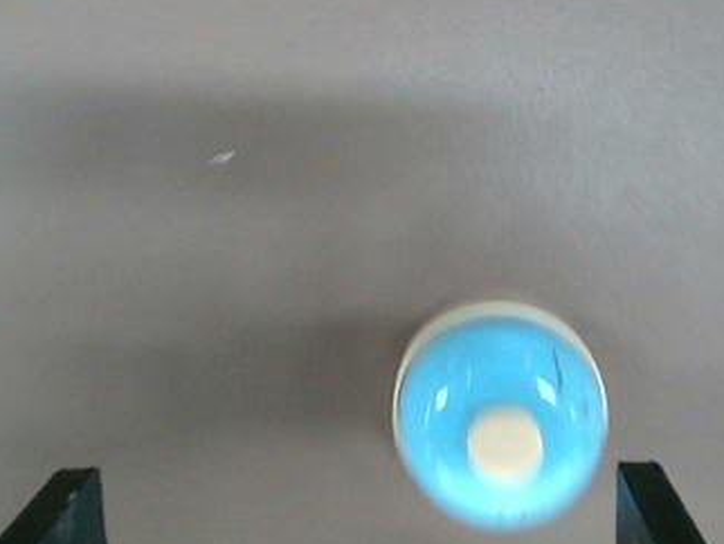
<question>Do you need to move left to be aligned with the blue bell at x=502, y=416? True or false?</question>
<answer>False.</answer>
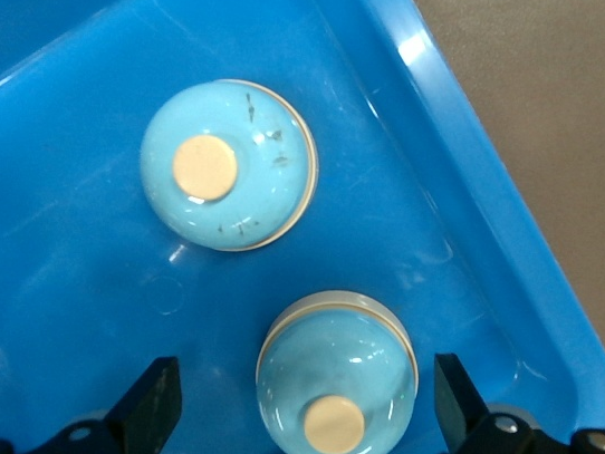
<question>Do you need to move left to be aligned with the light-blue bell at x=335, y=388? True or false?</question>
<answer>False.</answer>
